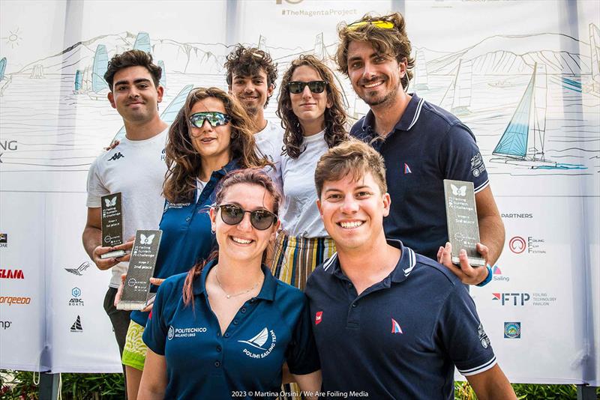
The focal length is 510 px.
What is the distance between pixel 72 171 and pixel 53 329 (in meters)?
1.28

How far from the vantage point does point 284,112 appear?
3143 millimetres

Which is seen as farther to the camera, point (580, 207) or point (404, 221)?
point (580, 207)

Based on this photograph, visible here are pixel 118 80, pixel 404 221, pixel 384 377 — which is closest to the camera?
pixel 384 377

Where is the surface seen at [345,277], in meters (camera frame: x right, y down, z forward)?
(0.17, 0.30, 1.96)

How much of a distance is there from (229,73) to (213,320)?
2.18 metres

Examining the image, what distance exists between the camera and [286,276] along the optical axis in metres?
2.75

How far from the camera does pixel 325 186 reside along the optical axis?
2.04 m

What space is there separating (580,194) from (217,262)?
2988 millimetres

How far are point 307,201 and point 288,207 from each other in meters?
0.15

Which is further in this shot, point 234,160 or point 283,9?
point 283,9

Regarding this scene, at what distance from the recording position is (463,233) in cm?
209

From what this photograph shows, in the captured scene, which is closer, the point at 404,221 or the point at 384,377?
the point at 384,377

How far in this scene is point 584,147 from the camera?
392 centimetres

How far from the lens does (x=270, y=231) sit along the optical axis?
2.10m

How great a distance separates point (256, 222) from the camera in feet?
6.74

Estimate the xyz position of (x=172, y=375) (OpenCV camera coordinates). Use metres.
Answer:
(-0.48, 0.66, 1.93)

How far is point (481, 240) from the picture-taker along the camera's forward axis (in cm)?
241

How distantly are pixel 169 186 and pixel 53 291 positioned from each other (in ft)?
7.00

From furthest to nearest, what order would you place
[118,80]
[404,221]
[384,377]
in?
1. [118,80]
2. [404,221]
3. [384,377]

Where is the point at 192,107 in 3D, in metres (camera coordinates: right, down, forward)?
(-0.57, -0.49, 2.72)

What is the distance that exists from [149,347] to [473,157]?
1.67 meters

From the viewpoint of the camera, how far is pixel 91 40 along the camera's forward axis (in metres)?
4.31
